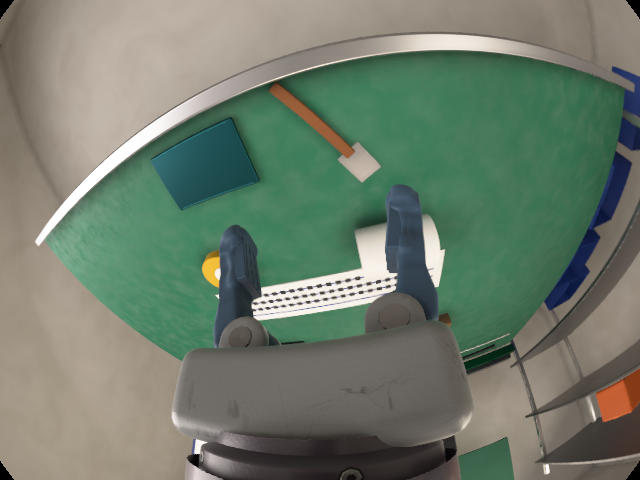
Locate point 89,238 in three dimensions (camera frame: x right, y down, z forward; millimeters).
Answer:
(-664, -4, 443)

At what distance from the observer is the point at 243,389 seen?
0.043 metres

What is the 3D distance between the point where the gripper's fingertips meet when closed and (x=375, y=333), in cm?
8.2

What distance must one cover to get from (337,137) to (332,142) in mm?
11

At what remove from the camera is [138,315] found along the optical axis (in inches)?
27.99

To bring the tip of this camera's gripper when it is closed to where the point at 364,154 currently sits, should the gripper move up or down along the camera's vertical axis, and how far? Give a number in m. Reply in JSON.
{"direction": "up", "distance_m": 0.124}

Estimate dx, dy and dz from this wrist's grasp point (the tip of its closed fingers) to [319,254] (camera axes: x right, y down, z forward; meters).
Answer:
(0.001, 0.041, 0.371)

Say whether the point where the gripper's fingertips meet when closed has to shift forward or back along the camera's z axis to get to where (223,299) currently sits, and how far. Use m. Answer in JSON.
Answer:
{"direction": "back", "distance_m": 0.034}

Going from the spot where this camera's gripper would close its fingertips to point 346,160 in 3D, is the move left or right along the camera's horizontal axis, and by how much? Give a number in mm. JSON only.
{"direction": "right", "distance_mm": 44}

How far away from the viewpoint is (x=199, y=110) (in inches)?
10.25

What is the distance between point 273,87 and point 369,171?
0.654 feet

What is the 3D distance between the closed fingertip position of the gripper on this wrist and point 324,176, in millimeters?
270

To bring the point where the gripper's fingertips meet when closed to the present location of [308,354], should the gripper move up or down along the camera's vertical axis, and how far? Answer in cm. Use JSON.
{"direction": "down", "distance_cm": 3.5}

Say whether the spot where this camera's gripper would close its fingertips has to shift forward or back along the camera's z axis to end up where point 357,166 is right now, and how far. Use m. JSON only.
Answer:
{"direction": "forward", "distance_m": 0.239}

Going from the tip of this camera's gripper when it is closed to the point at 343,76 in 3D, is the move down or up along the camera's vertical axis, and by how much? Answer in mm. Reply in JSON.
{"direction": "up", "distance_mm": 216}

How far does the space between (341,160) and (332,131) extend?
52 mm

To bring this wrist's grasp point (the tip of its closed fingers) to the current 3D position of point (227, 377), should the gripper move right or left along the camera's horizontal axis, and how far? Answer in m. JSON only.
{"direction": "left", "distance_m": 0.020}

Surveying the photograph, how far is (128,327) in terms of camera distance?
170.0 centimetres

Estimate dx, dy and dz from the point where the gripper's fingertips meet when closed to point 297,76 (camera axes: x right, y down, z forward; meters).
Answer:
(-0.029, -0.215, 0.145)

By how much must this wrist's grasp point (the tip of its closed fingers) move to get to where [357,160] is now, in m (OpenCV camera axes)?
(0.061, -0.116, 0.232)
